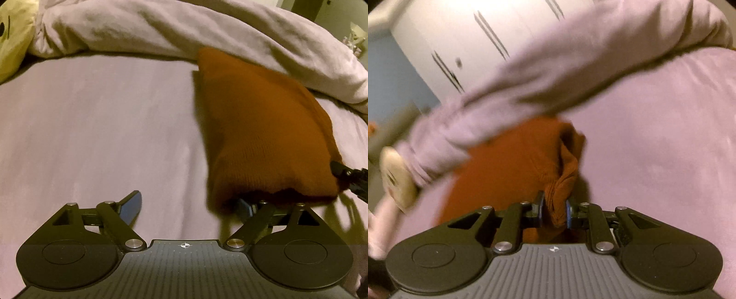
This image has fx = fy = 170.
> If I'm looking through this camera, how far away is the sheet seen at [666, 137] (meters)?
0.165 m
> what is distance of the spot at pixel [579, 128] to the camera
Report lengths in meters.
0.272 m
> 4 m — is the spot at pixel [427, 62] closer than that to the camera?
yes
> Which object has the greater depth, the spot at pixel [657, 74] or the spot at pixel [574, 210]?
the spot at pixel [657, 74]
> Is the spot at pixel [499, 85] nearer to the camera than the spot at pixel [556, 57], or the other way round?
the spot at pixel [556, 57]
